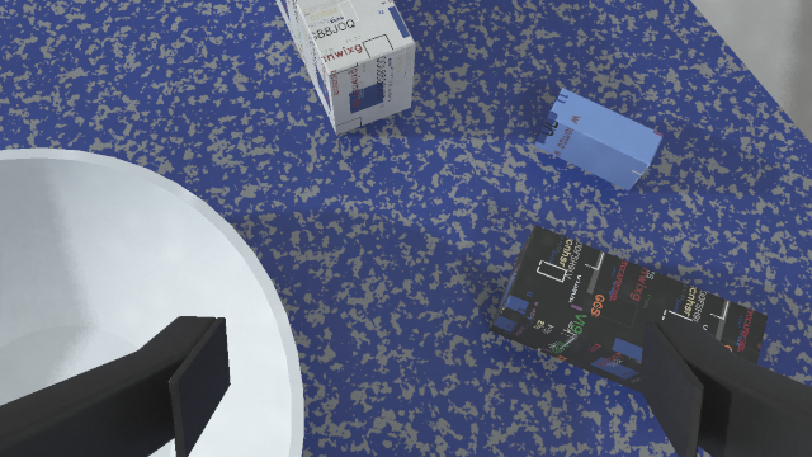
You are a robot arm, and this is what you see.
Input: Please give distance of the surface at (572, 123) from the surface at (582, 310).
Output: ~10 centimetres
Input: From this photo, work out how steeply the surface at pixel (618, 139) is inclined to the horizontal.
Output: ~0°
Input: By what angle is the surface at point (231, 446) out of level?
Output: ~36°
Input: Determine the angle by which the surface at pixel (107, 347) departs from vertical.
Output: ~90°
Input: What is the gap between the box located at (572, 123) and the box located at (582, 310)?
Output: ~6 centimetres
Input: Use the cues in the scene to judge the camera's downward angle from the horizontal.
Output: ~70°
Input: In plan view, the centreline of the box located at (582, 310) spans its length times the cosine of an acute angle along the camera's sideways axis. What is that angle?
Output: ~22°
